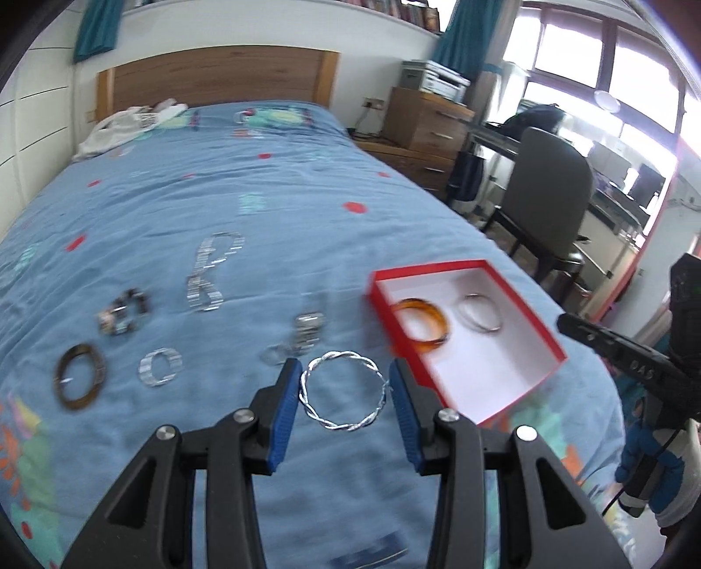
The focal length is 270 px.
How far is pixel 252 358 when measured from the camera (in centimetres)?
23.6

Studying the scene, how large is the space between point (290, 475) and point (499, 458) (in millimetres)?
167

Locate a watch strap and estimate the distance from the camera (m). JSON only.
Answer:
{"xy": [195, 281], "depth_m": 0.286}

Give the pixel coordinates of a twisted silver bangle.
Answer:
[344,424]

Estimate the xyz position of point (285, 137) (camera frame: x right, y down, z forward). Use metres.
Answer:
(-0.247, -0.627, 0.922)

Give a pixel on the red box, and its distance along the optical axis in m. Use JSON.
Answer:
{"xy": [521, 326], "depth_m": 0.325}

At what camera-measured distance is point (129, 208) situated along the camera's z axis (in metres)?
0.375

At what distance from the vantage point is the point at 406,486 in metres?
0.178

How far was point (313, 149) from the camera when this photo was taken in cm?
81.2

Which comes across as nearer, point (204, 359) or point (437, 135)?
point (204, 359)

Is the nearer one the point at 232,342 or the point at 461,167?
the point at 232,342

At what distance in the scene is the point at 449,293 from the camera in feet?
1.195

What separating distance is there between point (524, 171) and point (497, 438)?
1180 millimetres

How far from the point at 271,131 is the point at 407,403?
3.998 ft

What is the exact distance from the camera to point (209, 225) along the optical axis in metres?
0.376

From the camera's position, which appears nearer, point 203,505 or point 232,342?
point 203,505

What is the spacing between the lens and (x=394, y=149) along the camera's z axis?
1.514 m

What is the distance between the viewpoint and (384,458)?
0.633 ft

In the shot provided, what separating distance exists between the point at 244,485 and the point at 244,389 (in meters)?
0.180

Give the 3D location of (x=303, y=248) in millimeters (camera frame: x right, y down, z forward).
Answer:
(-62, -65, 375)
